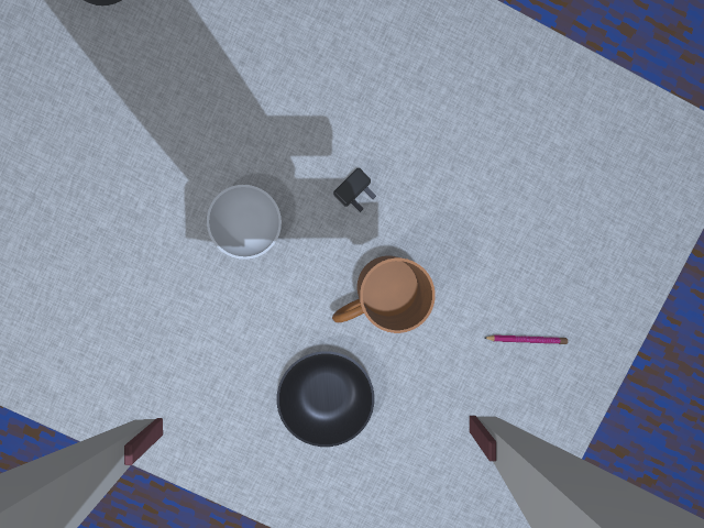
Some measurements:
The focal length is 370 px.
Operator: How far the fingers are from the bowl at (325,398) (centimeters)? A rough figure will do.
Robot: about 38 cm
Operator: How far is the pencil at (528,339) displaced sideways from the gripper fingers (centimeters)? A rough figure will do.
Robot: right 24 cm
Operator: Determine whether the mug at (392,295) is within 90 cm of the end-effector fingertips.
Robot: yes
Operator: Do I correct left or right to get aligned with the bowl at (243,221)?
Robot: left
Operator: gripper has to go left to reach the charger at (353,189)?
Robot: no
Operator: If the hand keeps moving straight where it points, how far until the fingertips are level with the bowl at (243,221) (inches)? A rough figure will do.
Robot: about 14 in
